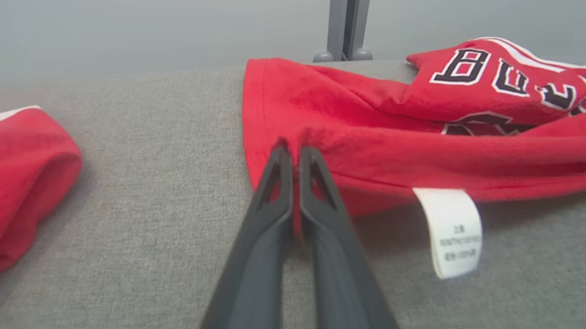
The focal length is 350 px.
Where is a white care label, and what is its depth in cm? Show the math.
Location: (451, 213)
Edge pixels: (442, 189), (465, 273)
Size in pixels = sqrt((465 - 442)^2 + (273 - 189)^2) = 87 px
Physical size: about 3.1 cm
Distance from the camera = focal length * physical size / size in pixels = 350 * 3.1 / 87 = 12.5 cm
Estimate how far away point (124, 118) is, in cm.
26.6
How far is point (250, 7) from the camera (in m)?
0.575
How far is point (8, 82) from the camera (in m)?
0.622
